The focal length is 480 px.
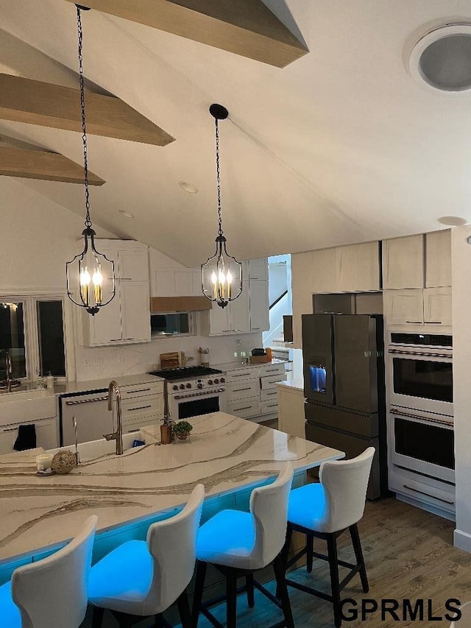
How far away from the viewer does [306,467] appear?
2783mm

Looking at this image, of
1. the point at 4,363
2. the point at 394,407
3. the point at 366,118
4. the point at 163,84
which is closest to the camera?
the point at 366,118

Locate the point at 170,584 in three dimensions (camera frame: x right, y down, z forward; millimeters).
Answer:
(-272, 1129, 2006)

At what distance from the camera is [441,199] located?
3.09 m

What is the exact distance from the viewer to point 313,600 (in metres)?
2.89

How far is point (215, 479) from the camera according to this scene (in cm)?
256

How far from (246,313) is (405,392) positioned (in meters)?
3.27

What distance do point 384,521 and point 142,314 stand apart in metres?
3.59

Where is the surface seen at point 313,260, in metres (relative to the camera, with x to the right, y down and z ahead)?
(0.80, -0.55, 4.94)

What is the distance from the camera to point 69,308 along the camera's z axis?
228 inches

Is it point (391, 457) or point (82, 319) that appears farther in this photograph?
point (82, 319)

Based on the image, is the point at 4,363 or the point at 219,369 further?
the point at 219,369

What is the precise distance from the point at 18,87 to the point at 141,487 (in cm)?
255

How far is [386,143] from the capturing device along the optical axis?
2625 millimetres

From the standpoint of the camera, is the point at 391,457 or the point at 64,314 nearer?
the point at 391,457

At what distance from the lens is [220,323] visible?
6781 millimetres

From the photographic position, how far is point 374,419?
421cm

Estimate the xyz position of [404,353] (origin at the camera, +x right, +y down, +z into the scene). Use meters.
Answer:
(1.43, 0.34, 4.06)

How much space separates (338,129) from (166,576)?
92.7 inches

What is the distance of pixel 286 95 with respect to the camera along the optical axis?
98.1 inches

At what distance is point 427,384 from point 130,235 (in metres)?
3.81

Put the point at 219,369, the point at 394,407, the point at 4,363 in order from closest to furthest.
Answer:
1. the point at 394,407
2. the point at 4,363
3. the point at 219,369

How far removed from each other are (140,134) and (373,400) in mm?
2870
